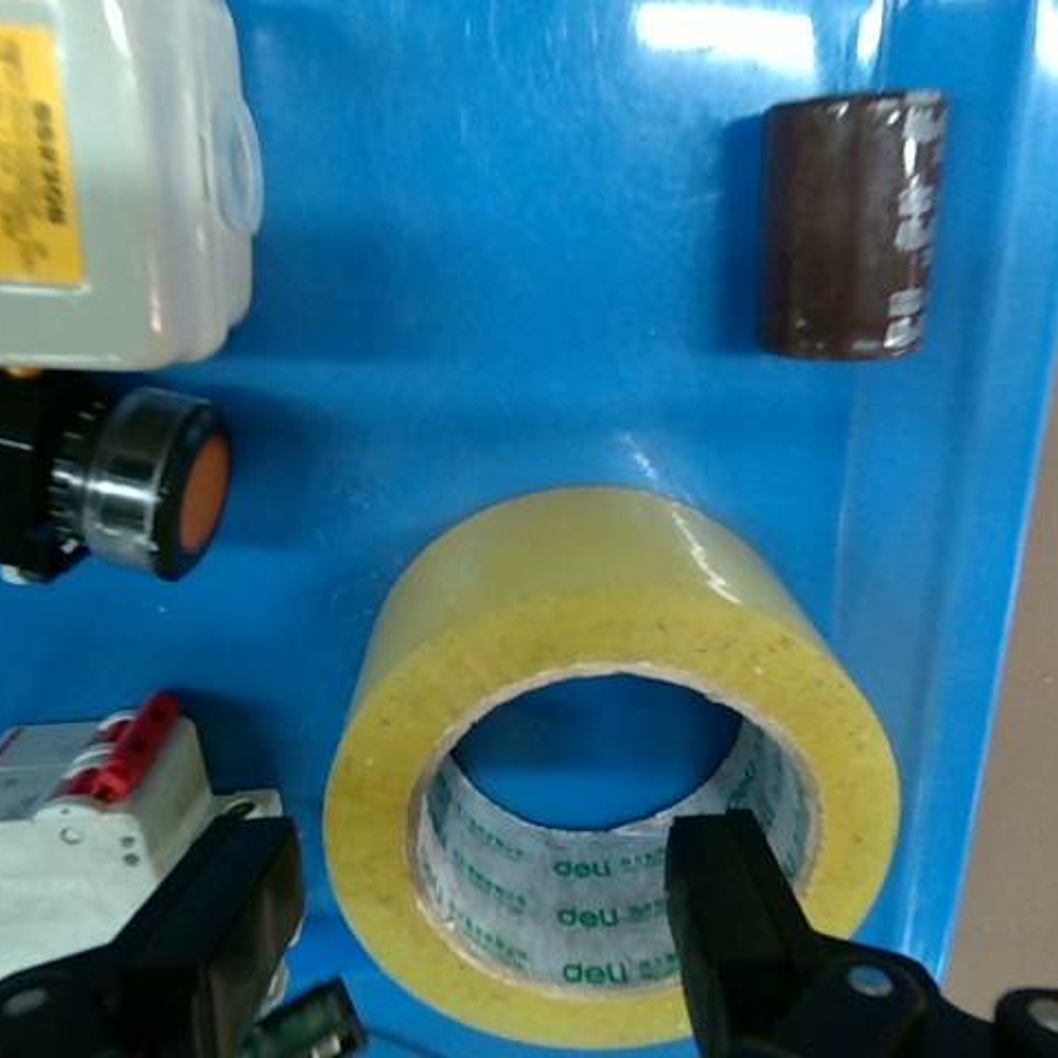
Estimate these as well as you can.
(1) A list of the two items meant to run from right to left was accidentally written left to right. Which item heads that mistaken list, the tape seen at (x=488, y=640) or the brown cylinder seen at (x=851, y=223)?
Solution: The tape.
(2) Explaining to a person looking back at the camera: is the tape seen at (x=488, y=640) on their right or left relative to the orange-capped push button seen at (x=124, y=474)?
Solution: Left.
